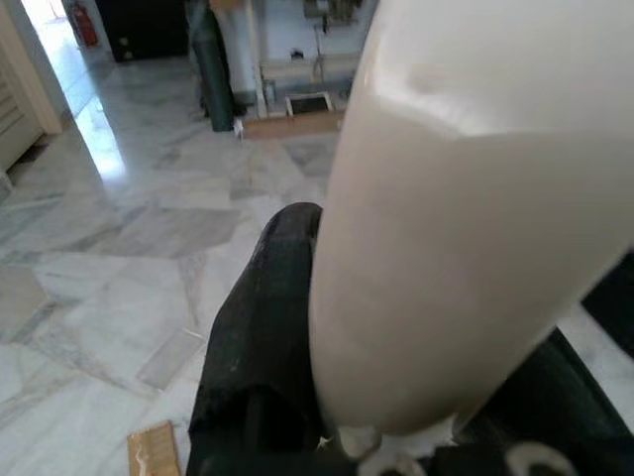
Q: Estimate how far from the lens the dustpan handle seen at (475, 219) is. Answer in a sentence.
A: The distance from the camera to the dustpan handle seen at (475, 219) is 61 mm.
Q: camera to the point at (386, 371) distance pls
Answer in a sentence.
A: The z-distance from the camera to the point at (386, 371) is 79 mm.
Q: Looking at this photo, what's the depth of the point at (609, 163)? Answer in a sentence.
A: The point at (609, 163) has a depth from the camera of 55 mm.
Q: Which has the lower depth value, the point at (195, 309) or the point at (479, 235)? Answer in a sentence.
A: In the comparison between the point at (195, 309) and the point at (479, 235), the closer to the camera is the point at (479, 235).
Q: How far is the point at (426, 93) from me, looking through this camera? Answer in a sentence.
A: Seen from the camera, the point at (426, 93) lies at a depth of 61 mm.
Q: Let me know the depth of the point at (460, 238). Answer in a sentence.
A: The estimated depth of the point at (460, 238) from the camera is 64 mm.
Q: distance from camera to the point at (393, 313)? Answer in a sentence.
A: The point at (393, 313) appears at a camera distance of 73 mm.
